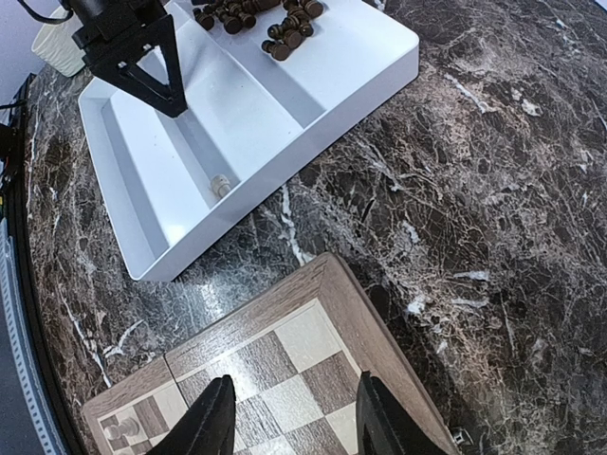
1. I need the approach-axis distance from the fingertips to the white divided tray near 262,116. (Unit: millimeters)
199 millimeters
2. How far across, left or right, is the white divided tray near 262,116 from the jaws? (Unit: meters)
0.027 meters left
